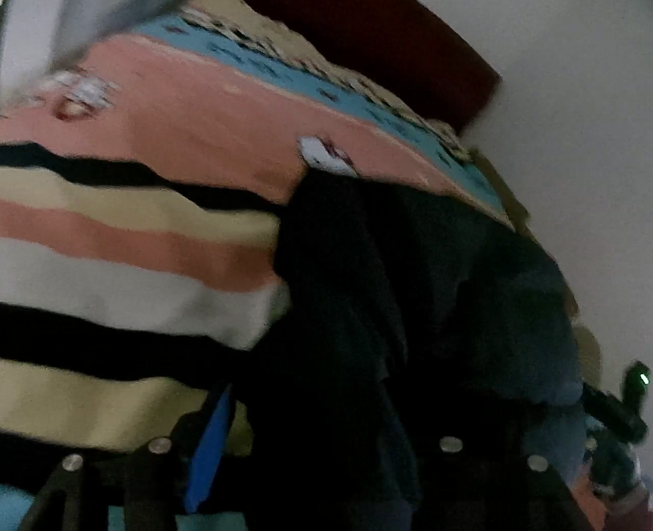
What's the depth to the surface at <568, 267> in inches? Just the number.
36.5
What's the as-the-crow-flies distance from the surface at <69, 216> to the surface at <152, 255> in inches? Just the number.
3.3
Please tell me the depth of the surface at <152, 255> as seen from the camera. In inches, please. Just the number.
8.3
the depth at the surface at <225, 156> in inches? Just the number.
13.6
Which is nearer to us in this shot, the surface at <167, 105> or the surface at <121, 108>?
surface at <121, 108>
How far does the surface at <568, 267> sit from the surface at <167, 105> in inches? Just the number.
50.6
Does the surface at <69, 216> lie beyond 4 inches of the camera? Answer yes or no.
yes
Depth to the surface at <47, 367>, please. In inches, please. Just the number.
4.8
